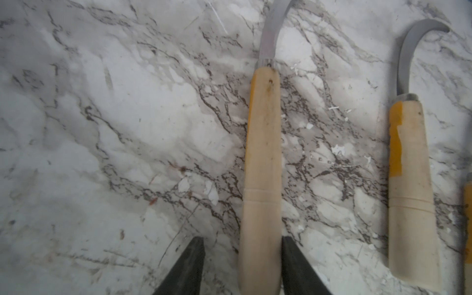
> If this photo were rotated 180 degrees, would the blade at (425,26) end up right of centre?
no
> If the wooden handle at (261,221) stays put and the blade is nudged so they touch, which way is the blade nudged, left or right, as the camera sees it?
left
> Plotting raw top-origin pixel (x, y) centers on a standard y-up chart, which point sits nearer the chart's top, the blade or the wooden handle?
the wooden handle
